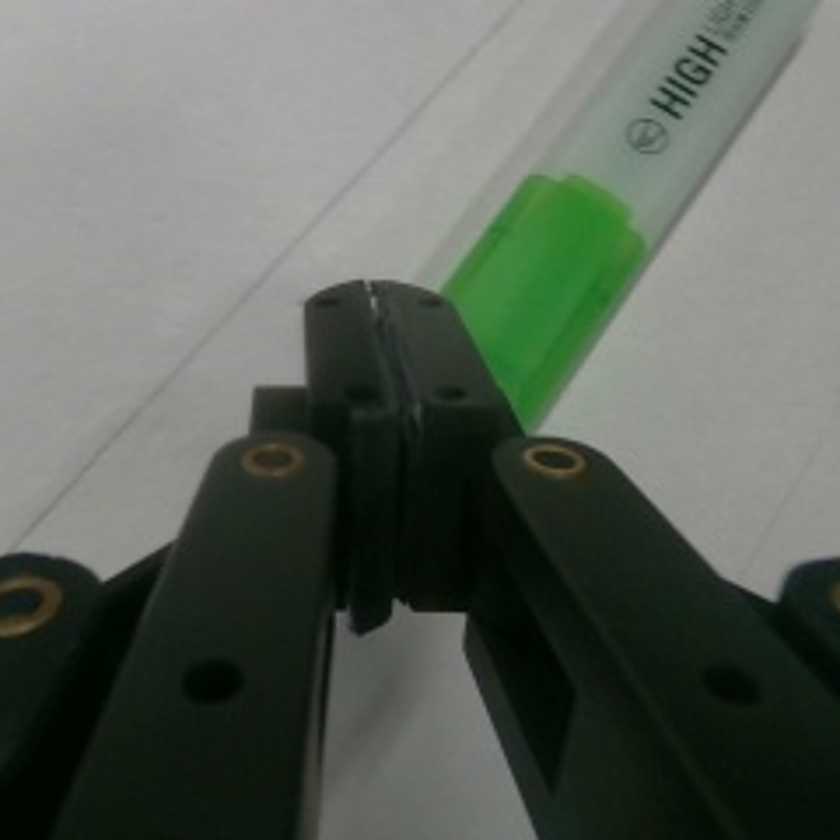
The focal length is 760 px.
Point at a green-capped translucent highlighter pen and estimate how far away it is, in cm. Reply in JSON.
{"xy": [551, 264], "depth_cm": 11.9}
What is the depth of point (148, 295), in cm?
13.1
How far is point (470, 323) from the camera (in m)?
0.114
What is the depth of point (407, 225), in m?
0.136
